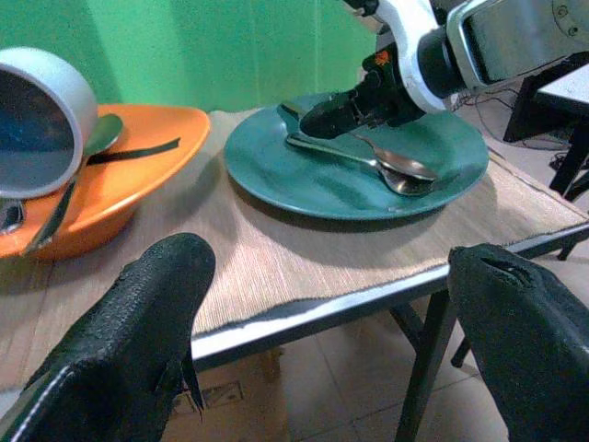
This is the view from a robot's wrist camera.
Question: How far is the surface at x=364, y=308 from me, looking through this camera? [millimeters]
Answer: around 232 millimeters

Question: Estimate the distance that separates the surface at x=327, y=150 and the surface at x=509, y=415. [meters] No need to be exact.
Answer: around 0.29 meters

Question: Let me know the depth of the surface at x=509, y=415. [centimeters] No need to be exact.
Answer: around 7 centimeters

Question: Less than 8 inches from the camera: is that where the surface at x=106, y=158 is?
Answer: no

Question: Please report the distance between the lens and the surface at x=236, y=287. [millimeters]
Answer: around 239 millimeters

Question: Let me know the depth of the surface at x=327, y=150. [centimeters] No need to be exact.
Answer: around 34 centimeters

